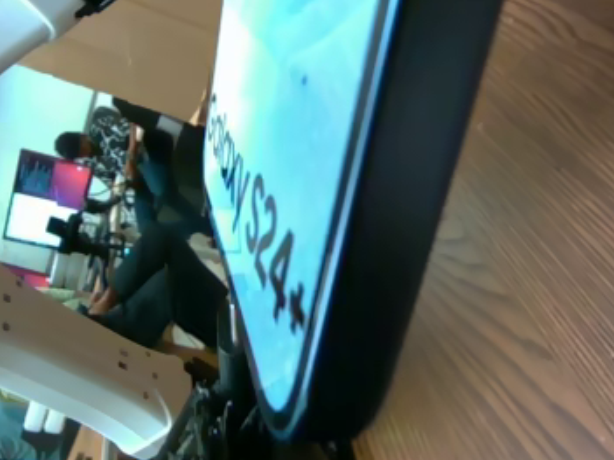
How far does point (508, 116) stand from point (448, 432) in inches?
8.90

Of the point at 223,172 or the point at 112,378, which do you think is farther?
the point at 112,378

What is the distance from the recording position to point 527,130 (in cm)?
39.9

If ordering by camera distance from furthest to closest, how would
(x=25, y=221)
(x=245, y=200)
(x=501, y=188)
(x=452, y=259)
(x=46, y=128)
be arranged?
(x=46, y=128) → (x=25, y=221) → (x=452, y=259) → (x=501, y=188) → (x=245, y=200)

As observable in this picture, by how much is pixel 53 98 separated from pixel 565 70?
418.5 centimetres

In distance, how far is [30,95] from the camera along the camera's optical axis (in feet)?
12.77

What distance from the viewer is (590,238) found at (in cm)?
33.6

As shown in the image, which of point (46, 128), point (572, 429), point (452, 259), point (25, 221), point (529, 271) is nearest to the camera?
point (572, 429)

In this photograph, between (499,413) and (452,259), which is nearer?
(499,413)

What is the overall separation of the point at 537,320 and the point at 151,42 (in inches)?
26.91

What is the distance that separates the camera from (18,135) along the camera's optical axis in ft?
12.38

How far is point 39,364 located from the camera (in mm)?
339

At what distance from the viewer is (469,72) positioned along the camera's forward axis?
36 millimetres

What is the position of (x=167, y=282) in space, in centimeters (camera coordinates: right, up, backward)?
(-48.2, -18.0, -192.1)

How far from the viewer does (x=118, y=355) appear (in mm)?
382

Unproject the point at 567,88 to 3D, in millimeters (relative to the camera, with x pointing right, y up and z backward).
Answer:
(167, 91, -376)

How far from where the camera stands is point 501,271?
39.0 centimetres

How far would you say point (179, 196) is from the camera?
3.70 meters

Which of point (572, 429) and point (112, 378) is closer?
point (572, 429)

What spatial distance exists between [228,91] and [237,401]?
49mm

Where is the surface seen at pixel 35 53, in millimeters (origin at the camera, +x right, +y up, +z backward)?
(-394, 256, -783)

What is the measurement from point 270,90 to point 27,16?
181 mm

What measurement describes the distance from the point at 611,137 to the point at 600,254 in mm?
69
